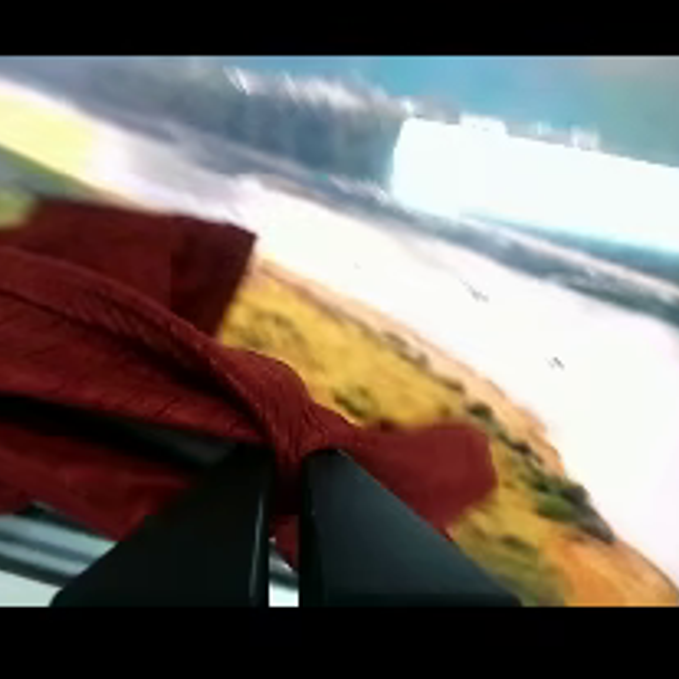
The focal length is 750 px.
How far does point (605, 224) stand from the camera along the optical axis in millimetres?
574

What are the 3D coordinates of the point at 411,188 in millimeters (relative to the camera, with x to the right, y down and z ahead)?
(54, -115, 585)

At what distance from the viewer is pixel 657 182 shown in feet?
1.899

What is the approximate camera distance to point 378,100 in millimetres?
601

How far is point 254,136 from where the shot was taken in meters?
0.601

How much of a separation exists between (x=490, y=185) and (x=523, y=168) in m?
0.027

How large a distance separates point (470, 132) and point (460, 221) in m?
0.071

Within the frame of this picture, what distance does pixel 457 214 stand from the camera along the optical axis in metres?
0.579

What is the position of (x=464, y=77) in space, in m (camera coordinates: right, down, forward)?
(0.095, -0.202, 0.599)

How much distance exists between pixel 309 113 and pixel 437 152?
0.105 m

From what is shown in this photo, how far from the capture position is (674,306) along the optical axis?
1.841ft

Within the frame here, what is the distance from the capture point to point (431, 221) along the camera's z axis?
0.577 m

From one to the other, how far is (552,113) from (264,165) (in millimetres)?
222

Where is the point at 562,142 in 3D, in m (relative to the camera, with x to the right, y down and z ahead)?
(0.166, -0.147, 0.586)

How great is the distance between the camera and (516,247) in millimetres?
573

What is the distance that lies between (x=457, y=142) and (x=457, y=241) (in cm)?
7.9

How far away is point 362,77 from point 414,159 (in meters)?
0.080

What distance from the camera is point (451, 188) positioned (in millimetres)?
584
